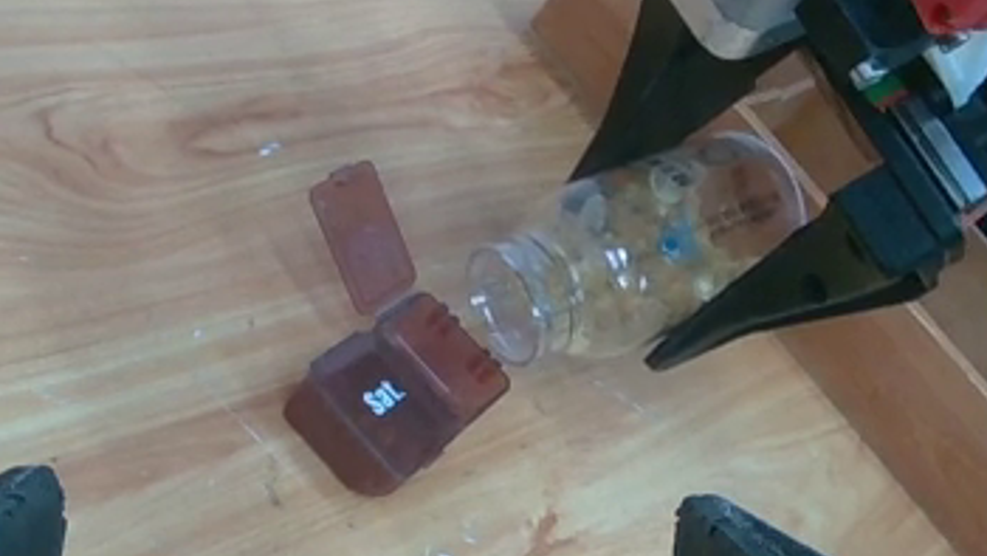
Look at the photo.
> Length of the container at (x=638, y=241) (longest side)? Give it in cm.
9.9 centimeters.
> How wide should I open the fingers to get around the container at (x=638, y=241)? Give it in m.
0.046 meters.
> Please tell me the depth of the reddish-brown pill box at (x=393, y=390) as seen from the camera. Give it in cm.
29.3 centimeters.
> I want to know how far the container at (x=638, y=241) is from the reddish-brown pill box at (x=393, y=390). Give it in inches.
3.0 inches.
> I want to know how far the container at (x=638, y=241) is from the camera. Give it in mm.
294 millimeters.
